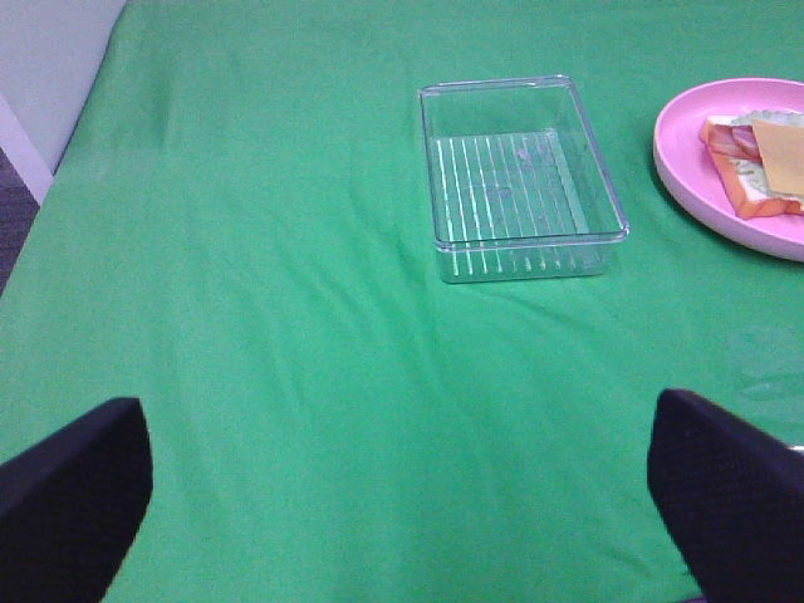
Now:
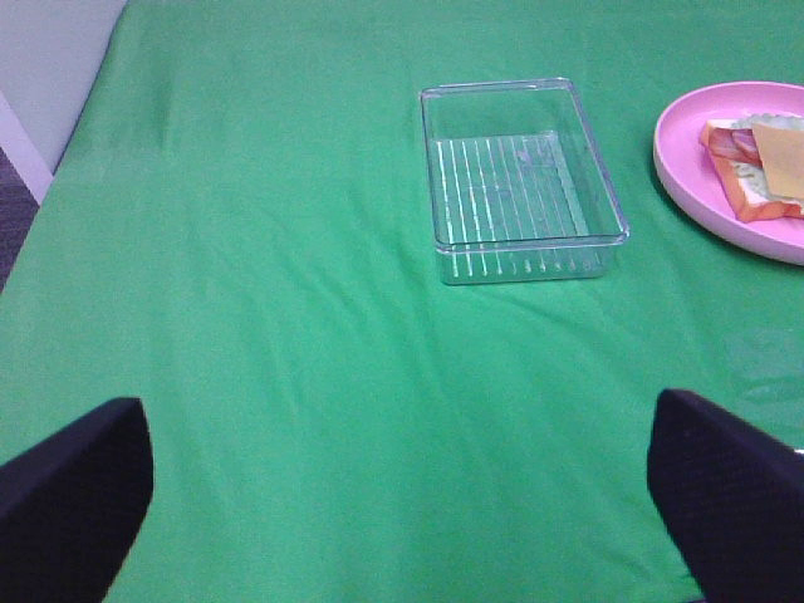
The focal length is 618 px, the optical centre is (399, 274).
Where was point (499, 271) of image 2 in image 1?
[499, 270]
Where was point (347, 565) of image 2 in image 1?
[348, 564]
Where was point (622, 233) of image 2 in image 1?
[622, 230]
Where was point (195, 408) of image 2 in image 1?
[196, 408]
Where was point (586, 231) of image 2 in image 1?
[586, 229]
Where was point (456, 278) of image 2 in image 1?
[457, 276]
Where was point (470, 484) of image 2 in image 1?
[471, 482]
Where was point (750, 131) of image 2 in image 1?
[750, 127]
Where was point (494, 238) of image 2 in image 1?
[494, 236]
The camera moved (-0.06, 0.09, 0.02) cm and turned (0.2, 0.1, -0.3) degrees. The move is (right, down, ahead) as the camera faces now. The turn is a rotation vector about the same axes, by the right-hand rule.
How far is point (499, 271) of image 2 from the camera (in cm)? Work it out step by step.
Same point in image 1: (499, 270)
Lens distortion: small
Corrected for the turn = (499, 270) rotated by (-0.2, -0.1, 0.3) degrees = (498, 273)
Parallax in y = 273 - 271 = 2 px, too small to triangulate
Depth: about 45.7 cm
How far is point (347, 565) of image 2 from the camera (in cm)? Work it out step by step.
Same point in image 1: (348, 564)
Lens distortion: small
Corrected for the turn = (348, 564) rotated by (-0.2, -0.1, 0.3) degrees = (345, 566)
Parallax in x = 345 - 347 = -2 px, too small to triangulate
Depth: about 33.9 cm
